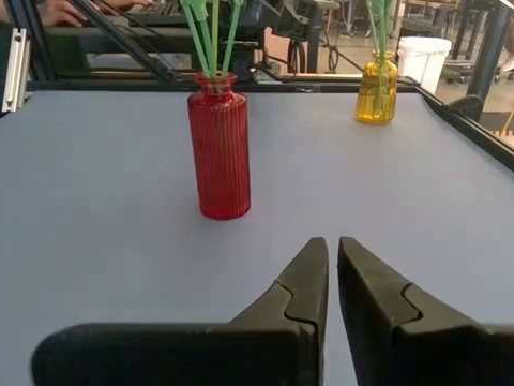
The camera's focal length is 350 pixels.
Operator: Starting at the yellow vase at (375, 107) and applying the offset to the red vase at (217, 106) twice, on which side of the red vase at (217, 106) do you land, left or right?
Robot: left
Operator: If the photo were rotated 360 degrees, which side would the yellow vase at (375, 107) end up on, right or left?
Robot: right
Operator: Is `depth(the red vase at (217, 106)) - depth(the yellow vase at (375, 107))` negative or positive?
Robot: negative
